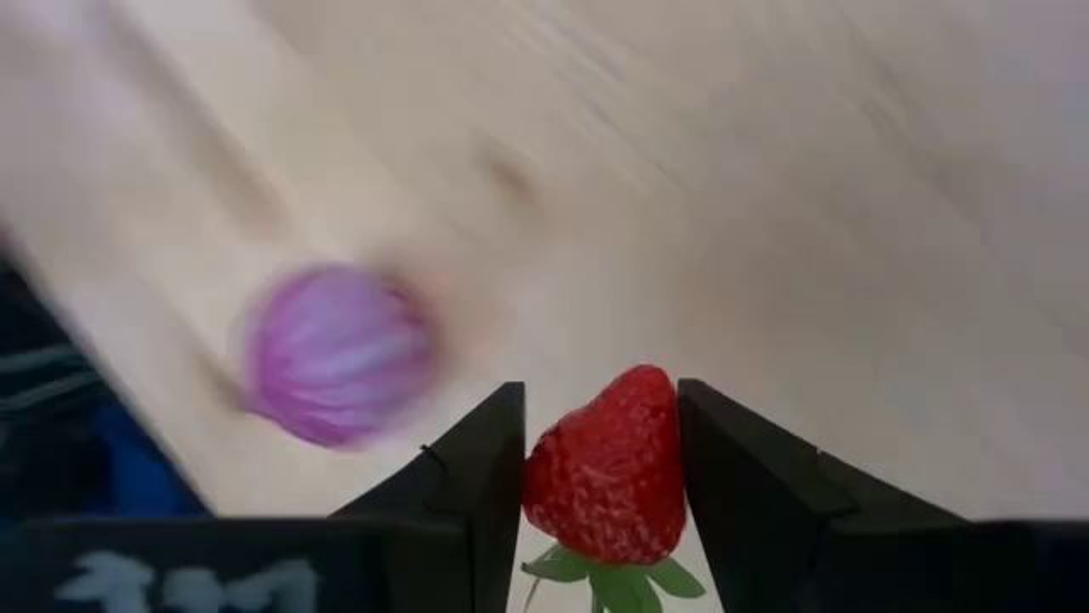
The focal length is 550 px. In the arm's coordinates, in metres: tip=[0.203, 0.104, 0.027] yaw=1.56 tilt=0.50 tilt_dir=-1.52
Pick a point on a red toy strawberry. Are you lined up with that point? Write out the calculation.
Red toy strawberry: at (603, 494)
Spot straight below the gripper: (599, 403)
Offset right in the image ~ 0.012 m
Offset up in the image ~ 0.000 m
Image right, in the arm's axes = (cos(yaw), sin(yaw)) = (cos(1.56), sin(1.56)) = (0.011, 1.000)
Image up, in the arm's axes = (-sin(yaw), cos(yaw)) = (-1.000, 0.011)
Move = offset right * image right + offset up * image up = 0.012 * (0.011, 1.000) + 0.000 * (-1.000, 0.011) = (0.000, 0.012) m
Target = tip + move = (0.203, 0.104) + (0.000, 0.012) = (0.203, 0.116) m
Length of the move = sqrt(0.000**2 + 0.012**2) = 0.012 m
Lined up (within 0.02 m)? 0.012 < 0.02, so yes
